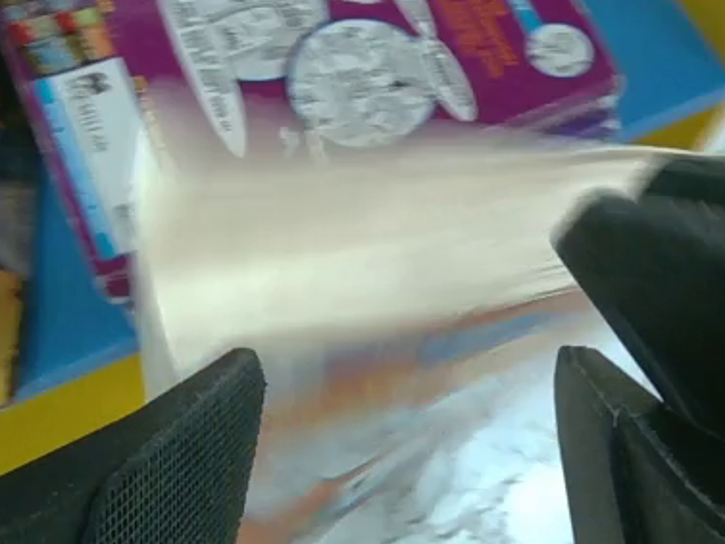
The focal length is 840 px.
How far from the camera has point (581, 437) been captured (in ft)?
0.411

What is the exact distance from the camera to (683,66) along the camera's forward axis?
356 mm

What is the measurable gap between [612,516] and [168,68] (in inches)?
9.19

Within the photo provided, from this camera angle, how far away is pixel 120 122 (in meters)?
0.284

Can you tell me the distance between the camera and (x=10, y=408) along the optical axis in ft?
0.995

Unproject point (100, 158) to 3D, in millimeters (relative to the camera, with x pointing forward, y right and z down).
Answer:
(280, -84, -37)

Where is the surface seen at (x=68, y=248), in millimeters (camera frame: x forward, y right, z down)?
(319, -107, -9)

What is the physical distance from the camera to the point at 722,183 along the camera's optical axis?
0.359 ft

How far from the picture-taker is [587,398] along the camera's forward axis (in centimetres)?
12.0

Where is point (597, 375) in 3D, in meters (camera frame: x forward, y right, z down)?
(0.122, 0.035, 0.016)

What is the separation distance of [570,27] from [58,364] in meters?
0.221

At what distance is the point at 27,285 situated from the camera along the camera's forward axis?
0.311 meters

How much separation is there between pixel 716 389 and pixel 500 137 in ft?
0.678

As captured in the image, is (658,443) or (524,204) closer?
(658,443)

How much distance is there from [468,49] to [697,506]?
9.76 inches

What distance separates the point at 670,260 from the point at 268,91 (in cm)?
21.3

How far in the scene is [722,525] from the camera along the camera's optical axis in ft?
0.226

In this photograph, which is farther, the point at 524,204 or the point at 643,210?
the point at 524,204

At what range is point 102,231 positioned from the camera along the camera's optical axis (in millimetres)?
273

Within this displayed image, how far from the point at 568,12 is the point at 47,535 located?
0.283m
